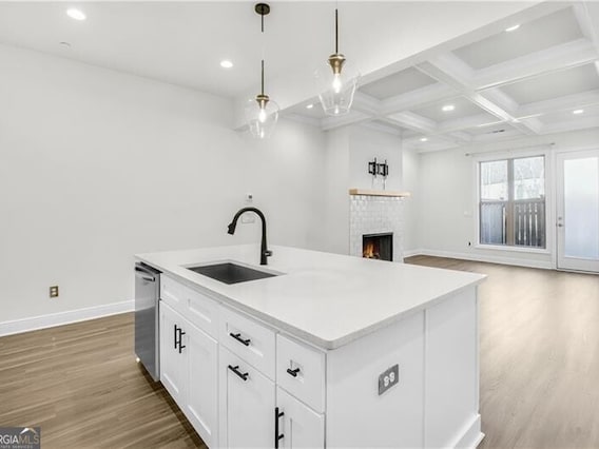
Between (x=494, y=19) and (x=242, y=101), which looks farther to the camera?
(x=242, y=101)

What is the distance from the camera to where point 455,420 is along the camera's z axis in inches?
57.4

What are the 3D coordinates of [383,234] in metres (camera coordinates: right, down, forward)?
(1.58, 0.19, 5.93)

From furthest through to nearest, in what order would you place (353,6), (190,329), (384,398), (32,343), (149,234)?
(149,234) > (32,343) > (353,6) > (190,329) > (384,398)

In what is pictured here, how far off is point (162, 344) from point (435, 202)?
287 inches

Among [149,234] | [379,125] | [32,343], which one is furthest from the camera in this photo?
[379,125]

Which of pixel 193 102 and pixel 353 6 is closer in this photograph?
pixel 353 6

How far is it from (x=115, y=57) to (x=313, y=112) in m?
2.78

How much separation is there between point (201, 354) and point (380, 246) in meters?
4.98

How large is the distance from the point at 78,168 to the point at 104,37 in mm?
1346

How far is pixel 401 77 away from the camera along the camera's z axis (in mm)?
3822

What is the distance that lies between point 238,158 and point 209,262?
2732 mm

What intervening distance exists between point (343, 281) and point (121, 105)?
3.53 metres

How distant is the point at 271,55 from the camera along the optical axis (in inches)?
128

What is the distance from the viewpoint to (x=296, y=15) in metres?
2.58

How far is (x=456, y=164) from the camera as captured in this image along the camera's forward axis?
737 centimetres

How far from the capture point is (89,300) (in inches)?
142

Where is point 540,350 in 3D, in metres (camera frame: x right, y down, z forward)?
(2.01, 1.05, 2.59)

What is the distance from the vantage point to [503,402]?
1.93 metres

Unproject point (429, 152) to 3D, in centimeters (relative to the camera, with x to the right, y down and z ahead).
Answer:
(327, -181, 789)

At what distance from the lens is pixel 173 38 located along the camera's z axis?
3005 mm

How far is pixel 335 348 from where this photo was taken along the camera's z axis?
87 centimetres
